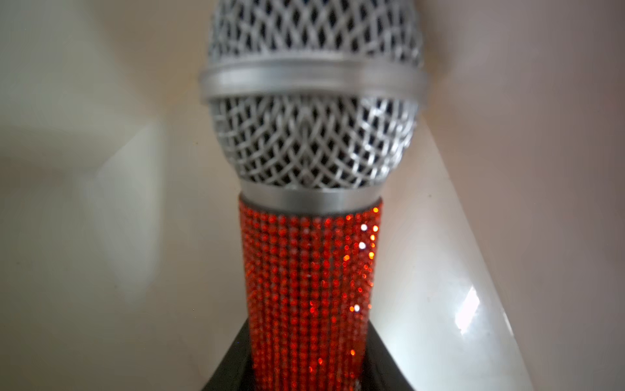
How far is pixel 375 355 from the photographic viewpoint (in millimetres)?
66

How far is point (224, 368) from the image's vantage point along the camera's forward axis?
0.204 feet

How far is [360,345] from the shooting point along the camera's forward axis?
0.208ft

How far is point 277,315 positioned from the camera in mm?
54

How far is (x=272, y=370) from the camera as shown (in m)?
0.059

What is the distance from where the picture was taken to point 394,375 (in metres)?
0.060

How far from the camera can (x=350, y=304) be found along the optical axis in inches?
2.21

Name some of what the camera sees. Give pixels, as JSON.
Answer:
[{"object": "microphone", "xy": [311, 142]}]
